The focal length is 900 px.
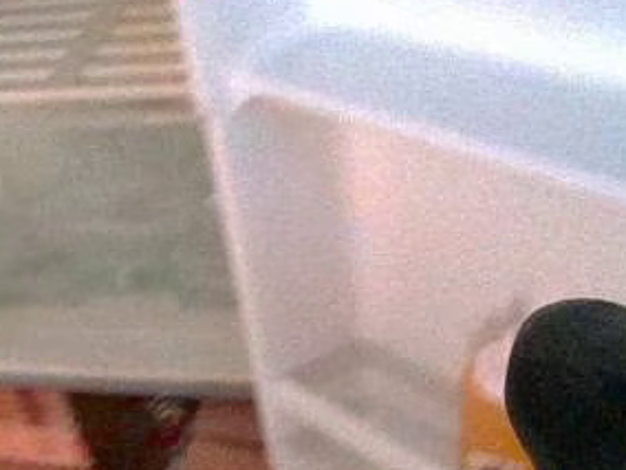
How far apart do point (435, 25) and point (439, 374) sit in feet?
0.810

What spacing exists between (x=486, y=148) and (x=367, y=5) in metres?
0.123

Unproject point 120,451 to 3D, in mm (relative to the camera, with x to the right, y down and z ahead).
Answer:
(-222, 250, 1006)

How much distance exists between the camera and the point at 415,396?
2.001ft

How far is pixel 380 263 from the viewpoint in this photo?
22.88 inches

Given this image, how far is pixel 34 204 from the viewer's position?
33.58 inches

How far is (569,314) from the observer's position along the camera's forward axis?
0.100 meters

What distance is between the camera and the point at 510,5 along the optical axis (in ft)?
1.362

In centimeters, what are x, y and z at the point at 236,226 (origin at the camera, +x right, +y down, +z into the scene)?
(-4.4, -0.4, 51.7)

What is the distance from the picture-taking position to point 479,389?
0.515 metres

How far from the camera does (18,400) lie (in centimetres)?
90.6

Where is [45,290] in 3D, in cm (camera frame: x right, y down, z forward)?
(-27.8, 5.8, 90.7)

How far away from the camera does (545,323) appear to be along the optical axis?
0.332ft

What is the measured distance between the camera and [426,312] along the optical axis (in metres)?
0.578
